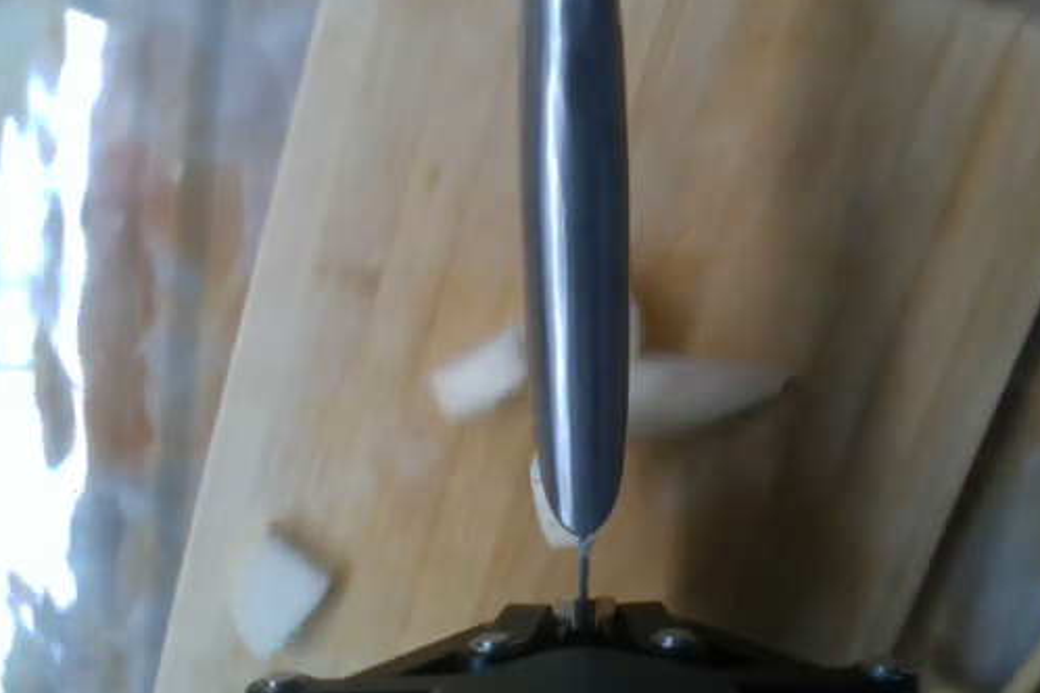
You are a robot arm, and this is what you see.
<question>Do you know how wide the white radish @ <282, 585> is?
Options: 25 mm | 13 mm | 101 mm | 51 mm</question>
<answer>25 mm</answer>
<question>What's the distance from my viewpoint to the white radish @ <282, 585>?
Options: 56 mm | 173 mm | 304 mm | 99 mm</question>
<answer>304 mm</answer>
